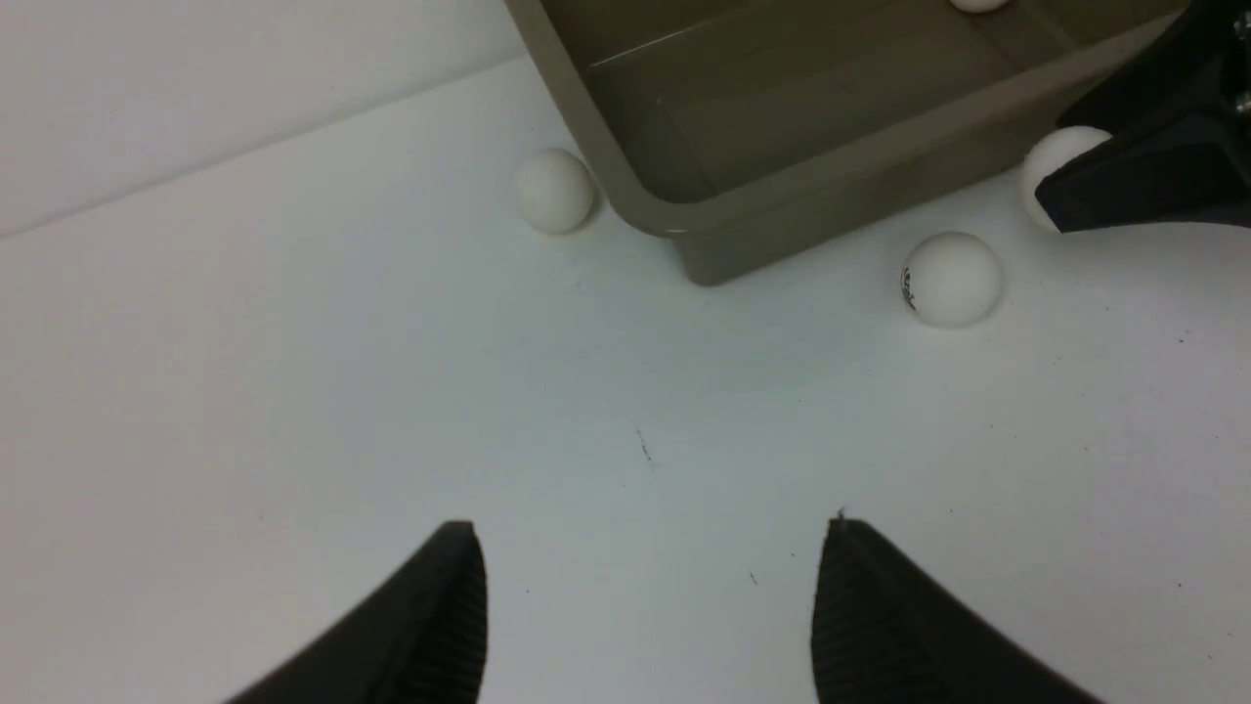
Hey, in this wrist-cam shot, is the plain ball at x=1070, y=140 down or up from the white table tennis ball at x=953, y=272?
up
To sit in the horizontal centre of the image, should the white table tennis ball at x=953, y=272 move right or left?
left
